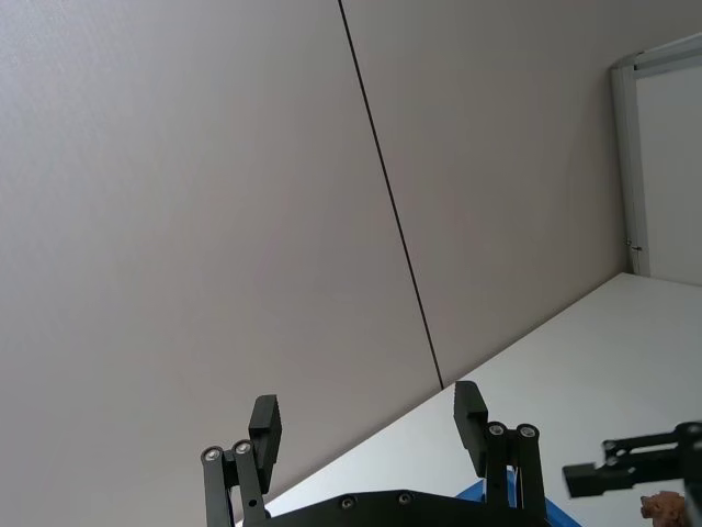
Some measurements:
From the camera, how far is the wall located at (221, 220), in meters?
0.452 m
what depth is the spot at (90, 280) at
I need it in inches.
15.9 in
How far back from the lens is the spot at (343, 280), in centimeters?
53.0 cm
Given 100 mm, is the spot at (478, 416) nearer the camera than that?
no
